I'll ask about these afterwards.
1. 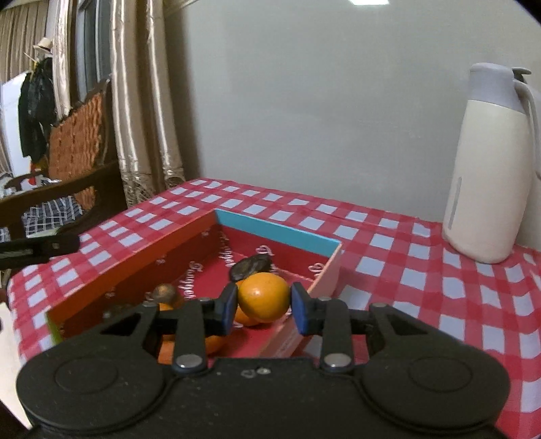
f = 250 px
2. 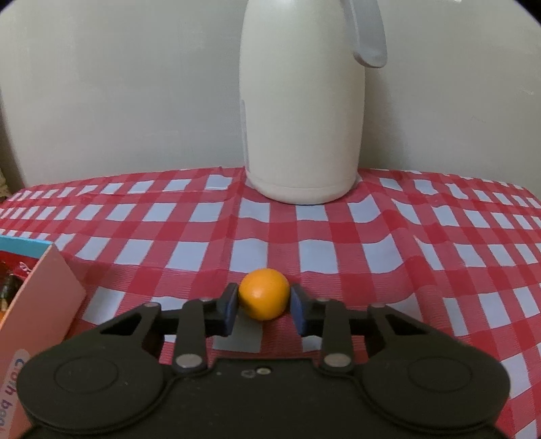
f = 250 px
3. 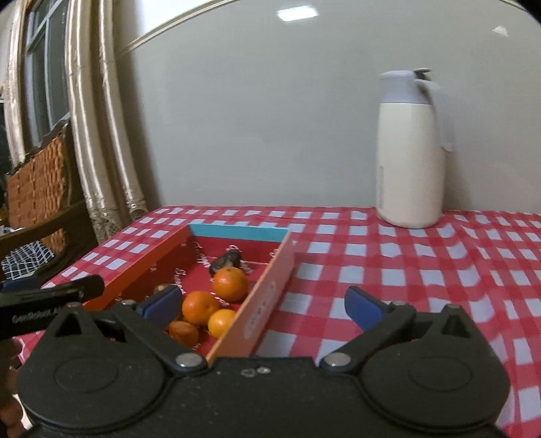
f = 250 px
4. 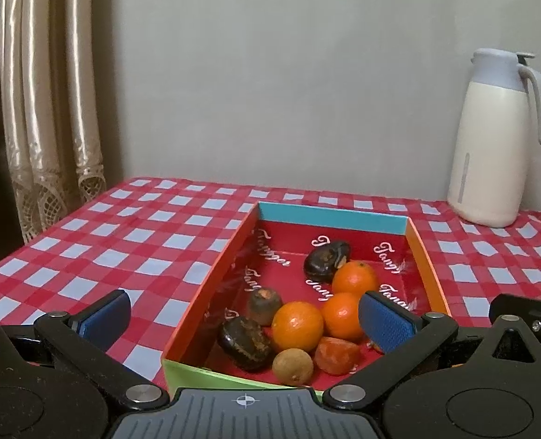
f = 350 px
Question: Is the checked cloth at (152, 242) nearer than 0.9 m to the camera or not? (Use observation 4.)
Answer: yes

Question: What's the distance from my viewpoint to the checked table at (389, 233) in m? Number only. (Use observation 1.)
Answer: 0.343

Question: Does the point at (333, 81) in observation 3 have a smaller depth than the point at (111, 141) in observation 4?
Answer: yes

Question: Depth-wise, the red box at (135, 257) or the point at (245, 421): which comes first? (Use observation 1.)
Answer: point at (245, 421)

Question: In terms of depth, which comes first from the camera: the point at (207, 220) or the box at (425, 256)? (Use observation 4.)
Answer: box at (425, 256)

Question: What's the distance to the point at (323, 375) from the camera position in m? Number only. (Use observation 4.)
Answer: 0.226

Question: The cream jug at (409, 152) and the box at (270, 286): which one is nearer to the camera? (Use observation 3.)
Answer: box

